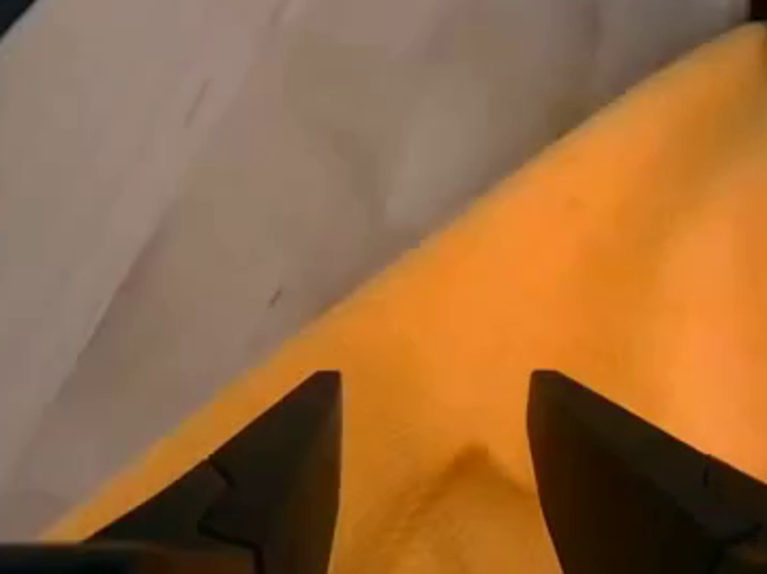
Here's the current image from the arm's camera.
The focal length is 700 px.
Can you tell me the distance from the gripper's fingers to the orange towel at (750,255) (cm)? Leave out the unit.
12.2
